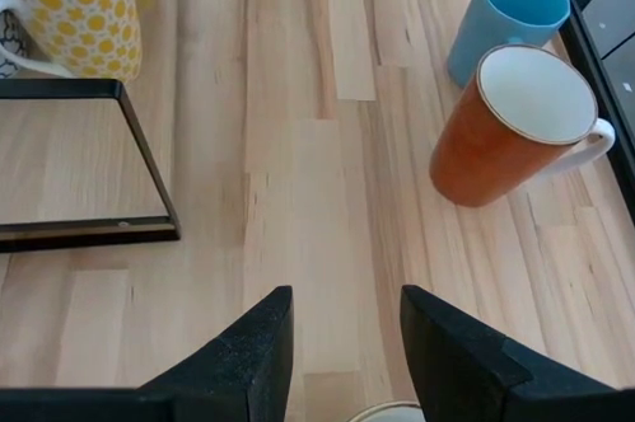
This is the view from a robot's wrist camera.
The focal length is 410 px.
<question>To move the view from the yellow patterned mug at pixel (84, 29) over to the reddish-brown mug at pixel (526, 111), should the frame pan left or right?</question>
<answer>Right</answer>
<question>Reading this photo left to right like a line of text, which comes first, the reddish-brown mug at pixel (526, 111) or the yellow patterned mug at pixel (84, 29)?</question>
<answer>The yellow patterned mug</answer>
